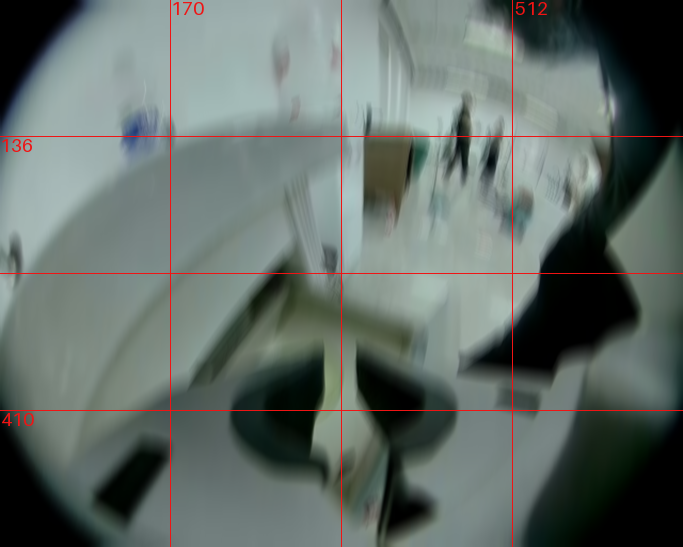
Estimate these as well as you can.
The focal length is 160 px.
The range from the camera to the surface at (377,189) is 4.3 feet.
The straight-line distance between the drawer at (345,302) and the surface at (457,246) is 4.5 feet.
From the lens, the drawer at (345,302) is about 0.8 feet away.
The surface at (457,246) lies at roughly 3.9 feet from the camera.
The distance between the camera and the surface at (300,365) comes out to 0.3 feet.
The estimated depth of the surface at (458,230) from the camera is 4.4 feet.
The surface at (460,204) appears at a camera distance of 5.7 feet.
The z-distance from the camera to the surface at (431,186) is 6.9 feet.
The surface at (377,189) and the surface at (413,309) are 3.5 feet apart.
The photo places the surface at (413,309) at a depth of 2.8 feet.
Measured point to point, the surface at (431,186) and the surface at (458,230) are 3.9 feet apart.
